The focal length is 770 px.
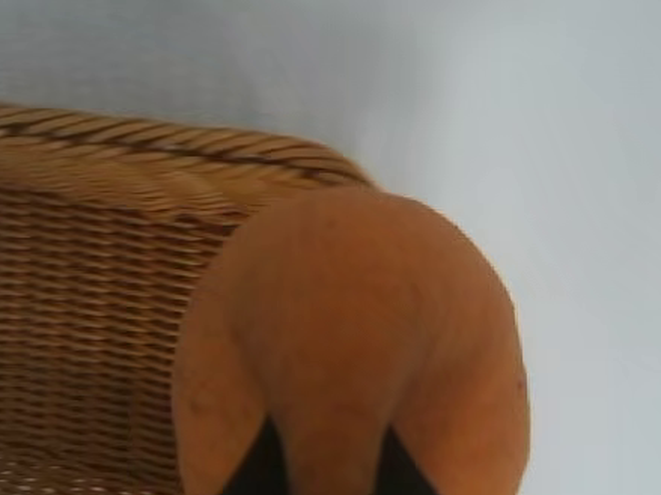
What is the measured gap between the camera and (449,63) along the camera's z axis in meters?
0.314

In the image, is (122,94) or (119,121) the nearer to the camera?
(119,121)

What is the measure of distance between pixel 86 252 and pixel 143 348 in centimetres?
5.0

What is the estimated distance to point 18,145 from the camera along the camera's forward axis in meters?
0.264

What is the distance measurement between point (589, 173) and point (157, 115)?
0.603 ft

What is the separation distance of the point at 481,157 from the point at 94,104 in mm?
173

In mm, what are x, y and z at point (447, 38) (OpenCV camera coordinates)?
(47, -85, 315)

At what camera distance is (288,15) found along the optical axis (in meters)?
0.328

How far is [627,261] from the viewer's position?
0.301 metres

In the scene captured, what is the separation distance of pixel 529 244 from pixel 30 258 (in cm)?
22.0

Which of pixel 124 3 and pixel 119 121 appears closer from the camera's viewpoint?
pixel 119 121

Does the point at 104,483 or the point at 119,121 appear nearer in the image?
the point at 119,121

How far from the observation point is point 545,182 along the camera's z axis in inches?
12.08

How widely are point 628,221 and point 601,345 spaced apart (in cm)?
4.9

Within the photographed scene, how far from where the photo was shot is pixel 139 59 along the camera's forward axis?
34.3cm

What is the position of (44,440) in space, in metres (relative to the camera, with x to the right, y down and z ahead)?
(-0.131, 0.089, 0.355)

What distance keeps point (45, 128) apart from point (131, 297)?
0.103 metres

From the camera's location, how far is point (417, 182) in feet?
1.042

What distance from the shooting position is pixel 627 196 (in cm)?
30.0

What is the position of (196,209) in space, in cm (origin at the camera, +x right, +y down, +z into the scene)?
(-5.5, -1.5, 31.7)

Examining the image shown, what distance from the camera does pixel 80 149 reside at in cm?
25.5
